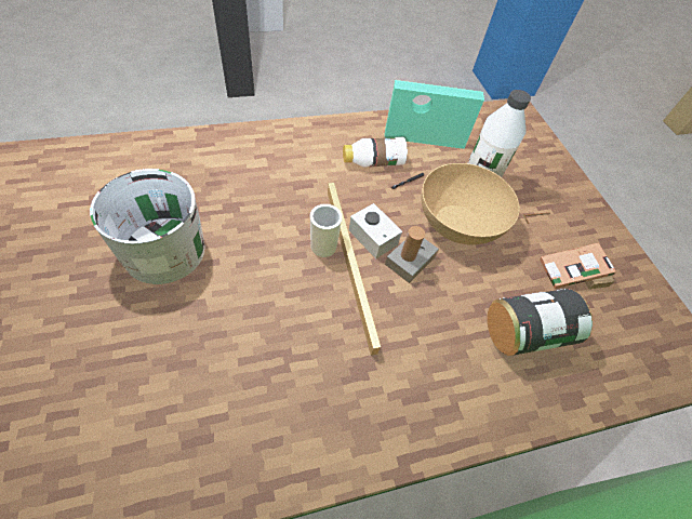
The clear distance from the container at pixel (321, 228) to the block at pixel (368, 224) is 3 cm.
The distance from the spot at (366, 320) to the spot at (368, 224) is 15 cm.
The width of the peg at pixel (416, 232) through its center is 2 cm.
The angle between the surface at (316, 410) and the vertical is 90°.
